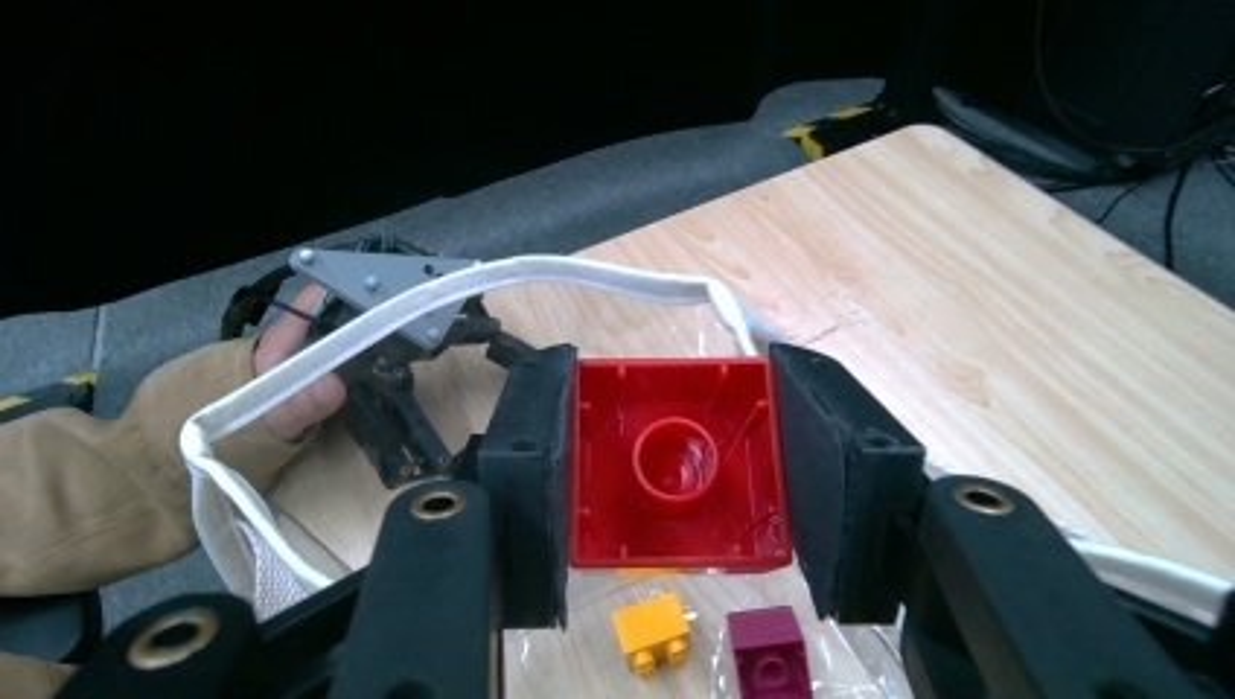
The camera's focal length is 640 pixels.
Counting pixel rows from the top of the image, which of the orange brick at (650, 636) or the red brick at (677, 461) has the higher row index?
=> the orange brick
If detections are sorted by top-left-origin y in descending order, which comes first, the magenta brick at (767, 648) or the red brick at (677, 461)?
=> the magenta brick
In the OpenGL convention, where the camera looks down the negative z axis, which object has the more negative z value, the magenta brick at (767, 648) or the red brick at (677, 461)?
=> the magenta brick
